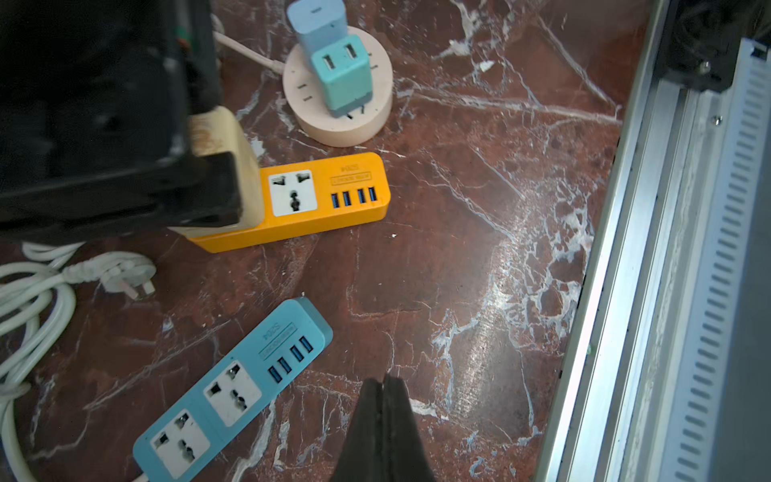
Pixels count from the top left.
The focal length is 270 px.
gripper opening for the bare white outlet @ 231,394	34mm
estimated width of the teal cube @ 341,61	39mm
the bare white outlet @ 231,394 ↔ the teal cube @ 341,61 distance	252mm
